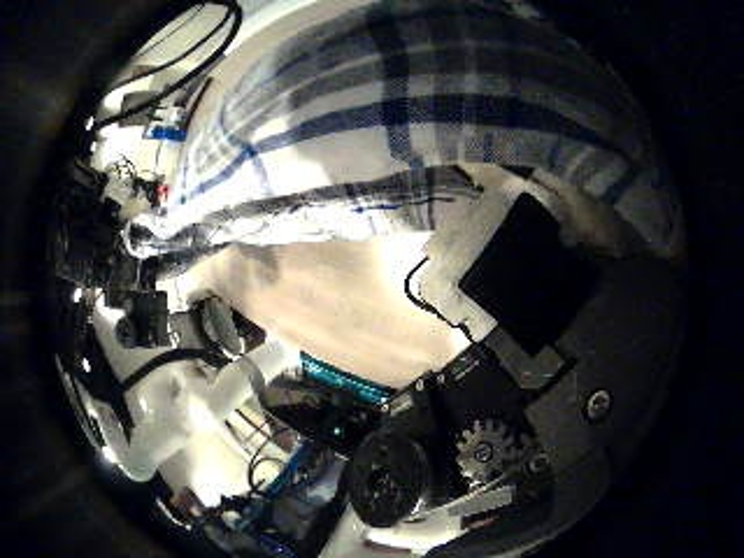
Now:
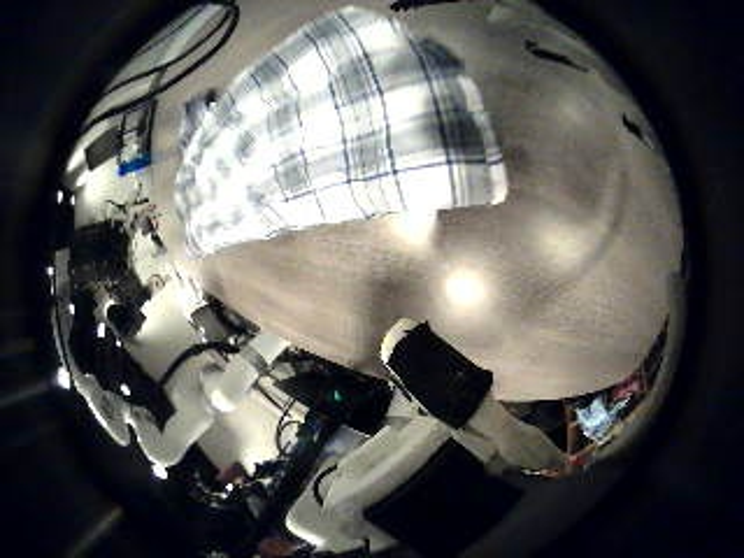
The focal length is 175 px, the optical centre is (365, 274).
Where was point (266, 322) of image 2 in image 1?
[286, 326]
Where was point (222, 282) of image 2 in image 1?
[238, 274]
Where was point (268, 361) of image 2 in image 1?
[265, 379]
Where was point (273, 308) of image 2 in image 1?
[309, 306]
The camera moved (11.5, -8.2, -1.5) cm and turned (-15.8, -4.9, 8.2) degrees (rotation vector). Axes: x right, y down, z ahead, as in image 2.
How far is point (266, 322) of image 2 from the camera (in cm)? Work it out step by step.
Match in image 1: (286, 326)
Lens distortion: too large to triangulate
Depth by eye ≈ 37.4 cm
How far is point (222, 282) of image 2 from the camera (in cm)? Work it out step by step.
Match in image 1: (238, 274)
Lens distortion: too large to triangulate
Depth by eye ≈ 39.3 cm
